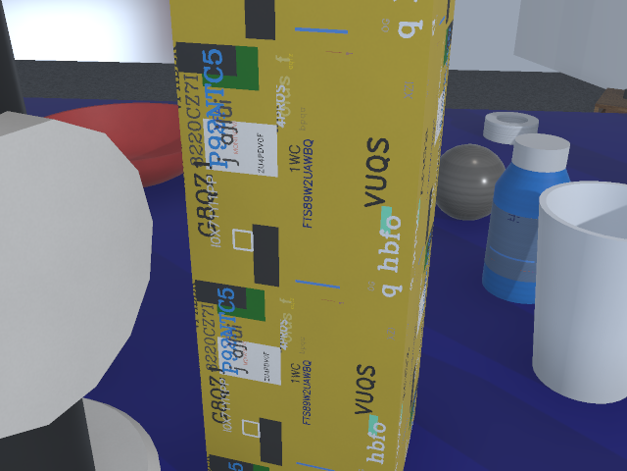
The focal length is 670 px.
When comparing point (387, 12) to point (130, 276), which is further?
point (130, 276)

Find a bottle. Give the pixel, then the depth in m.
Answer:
(521, 215), 0.377 m

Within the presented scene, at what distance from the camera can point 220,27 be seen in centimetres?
18.2

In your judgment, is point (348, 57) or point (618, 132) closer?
point (348, 57)

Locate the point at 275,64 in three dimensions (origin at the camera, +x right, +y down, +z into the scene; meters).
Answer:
(-0.010, -0.047, 0.182)

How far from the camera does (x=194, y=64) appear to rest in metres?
0.189

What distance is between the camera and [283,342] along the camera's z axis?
0.731 ft

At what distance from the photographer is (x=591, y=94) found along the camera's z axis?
164.63 inches

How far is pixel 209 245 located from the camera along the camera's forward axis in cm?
21.4

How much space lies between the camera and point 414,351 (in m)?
0.258

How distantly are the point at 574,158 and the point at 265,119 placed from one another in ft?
1.695

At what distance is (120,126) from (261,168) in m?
0.480

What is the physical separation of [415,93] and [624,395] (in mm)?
223

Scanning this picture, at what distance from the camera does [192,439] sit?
0.296 m

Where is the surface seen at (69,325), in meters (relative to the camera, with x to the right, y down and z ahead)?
(-0.065, 0.024, 0.177)

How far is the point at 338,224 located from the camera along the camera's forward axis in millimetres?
198

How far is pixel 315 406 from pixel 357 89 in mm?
111

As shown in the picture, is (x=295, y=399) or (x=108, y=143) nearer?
(x=108, y=143)
